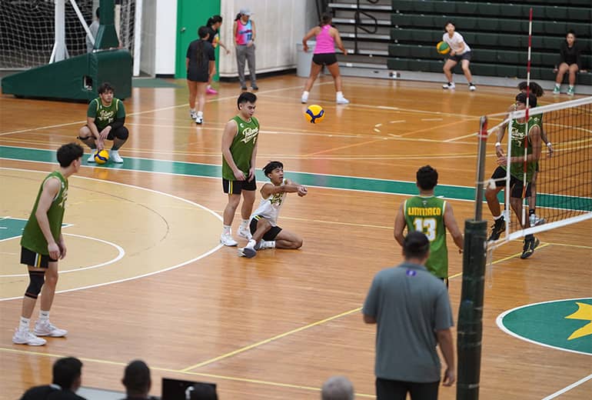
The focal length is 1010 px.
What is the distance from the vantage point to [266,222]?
12.4m

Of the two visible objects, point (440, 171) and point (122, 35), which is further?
point (122, 35)

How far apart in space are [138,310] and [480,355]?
4.25 meters

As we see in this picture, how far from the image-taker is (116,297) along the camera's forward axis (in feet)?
34.5

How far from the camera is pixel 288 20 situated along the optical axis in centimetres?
3297

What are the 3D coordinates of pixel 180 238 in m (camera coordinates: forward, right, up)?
(12.94, -1.48, -0.50)

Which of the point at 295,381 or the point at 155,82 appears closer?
the point at 295,381

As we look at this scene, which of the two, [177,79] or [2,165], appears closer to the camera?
[2,165]

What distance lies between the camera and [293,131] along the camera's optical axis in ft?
70.6

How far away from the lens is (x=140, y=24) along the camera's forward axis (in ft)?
93.8

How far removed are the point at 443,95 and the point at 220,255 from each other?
17652mm

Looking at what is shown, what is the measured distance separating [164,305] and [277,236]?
2.62 meters

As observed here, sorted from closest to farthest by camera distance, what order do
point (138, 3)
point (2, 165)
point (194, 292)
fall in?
1. point (194, 292)
2. point (2, 165)
3. point (138, 3)

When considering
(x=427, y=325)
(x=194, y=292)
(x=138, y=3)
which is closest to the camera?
(x=427, y=325)

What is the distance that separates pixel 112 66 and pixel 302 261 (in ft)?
42.3

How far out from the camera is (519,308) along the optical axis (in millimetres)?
10594

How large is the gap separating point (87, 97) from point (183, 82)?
5.82 metres

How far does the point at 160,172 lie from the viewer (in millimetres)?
16844

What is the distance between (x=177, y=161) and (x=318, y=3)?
1748cm

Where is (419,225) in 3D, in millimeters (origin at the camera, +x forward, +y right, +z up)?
(8383, 1024, -207)

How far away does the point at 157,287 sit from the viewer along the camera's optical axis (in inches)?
430

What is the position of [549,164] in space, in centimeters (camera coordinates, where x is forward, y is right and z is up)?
(1867, 468, 66)

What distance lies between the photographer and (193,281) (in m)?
11.2
